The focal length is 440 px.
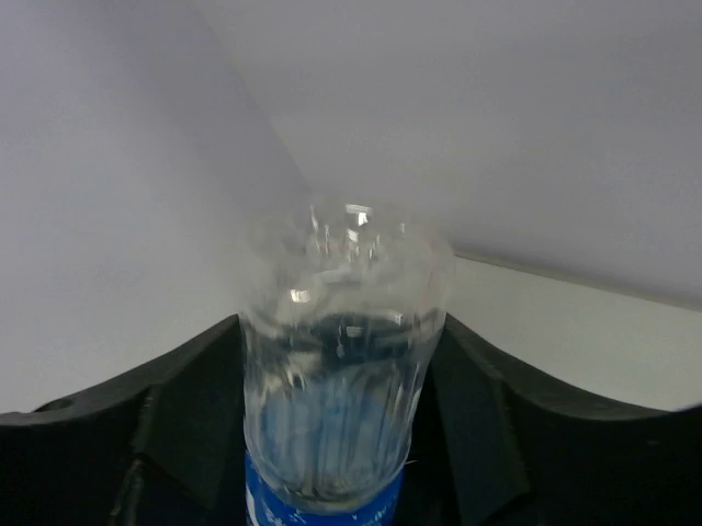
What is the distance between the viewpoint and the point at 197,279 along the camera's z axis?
58.8 cm

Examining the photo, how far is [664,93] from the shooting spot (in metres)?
0.31

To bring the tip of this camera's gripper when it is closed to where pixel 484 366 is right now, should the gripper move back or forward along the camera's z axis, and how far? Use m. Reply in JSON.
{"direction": "back", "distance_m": 0.055}

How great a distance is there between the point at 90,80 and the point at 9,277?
0.21 meters

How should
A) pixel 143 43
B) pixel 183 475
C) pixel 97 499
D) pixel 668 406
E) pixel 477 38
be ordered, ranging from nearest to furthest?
pixel 97 499 < pixel 183 475 < pixel 477 38 < pixel 668 406 < pixel 143 43

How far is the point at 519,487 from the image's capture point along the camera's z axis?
70 mm

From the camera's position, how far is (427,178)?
20.87 inches

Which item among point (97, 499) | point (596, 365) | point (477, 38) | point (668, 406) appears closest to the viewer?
point (97, 499)

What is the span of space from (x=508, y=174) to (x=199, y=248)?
0.40 metres

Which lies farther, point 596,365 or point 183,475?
point 596,365

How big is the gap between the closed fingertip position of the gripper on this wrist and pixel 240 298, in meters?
0.53

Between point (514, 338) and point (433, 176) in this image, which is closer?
point (514, 338)

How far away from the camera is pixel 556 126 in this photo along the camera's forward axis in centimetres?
38.3

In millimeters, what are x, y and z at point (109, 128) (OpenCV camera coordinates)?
(-262, -148, 461)

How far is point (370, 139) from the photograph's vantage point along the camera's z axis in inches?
20.96

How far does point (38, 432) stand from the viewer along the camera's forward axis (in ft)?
0.17

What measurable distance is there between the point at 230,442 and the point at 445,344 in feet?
0.23

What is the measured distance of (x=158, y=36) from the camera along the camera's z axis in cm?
47.9

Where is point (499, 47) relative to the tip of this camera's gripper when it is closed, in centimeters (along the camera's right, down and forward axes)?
(12.6, -20.0, 20.6)

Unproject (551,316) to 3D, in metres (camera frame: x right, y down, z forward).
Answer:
(0.223, 0.056, 0.485)

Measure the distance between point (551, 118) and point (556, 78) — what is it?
1.54 inches

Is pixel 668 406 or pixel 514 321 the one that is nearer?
pixel 668 406

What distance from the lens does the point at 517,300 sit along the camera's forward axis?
20.24 inches

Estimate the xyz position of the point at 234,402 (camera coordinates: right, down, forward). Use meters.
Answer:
(-0.036, 0.042, 0.131)

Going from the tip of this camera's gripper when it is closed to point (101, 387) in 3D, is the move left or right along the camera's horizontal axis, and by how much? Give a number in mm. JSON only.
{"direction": "left", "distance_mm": 46}

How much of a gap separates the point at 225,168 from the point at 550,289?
1.443ft

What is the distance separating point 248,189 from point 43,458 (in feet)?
1.94
